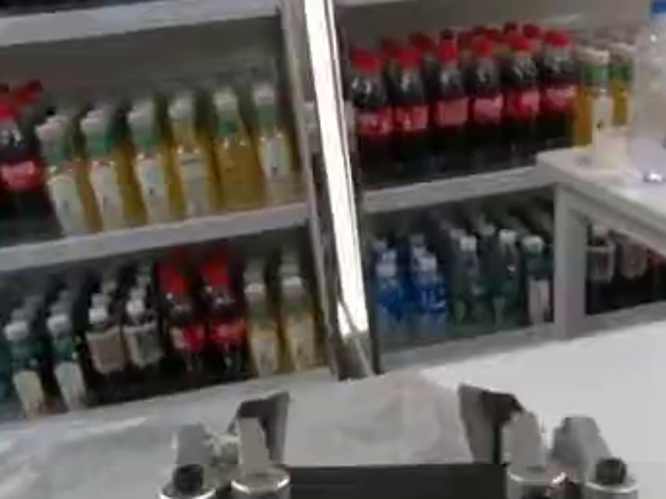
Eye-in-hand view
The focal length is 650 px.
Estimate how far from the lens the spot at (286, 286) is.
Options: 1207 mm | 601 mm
1207 mm
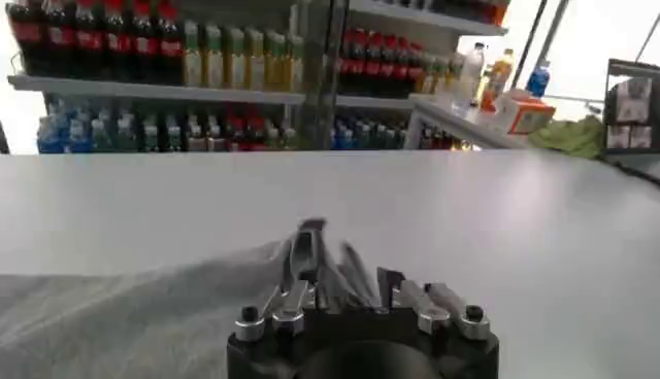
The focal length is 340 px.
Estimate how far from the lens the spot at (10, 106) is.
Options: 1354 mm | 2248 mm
1354 mm
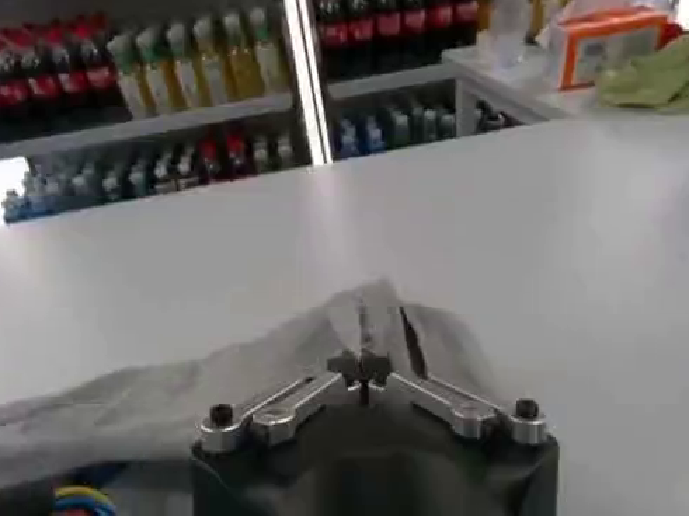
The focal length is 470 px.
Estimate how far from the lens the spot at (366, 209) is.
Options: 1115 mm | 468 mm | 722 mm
468 mm
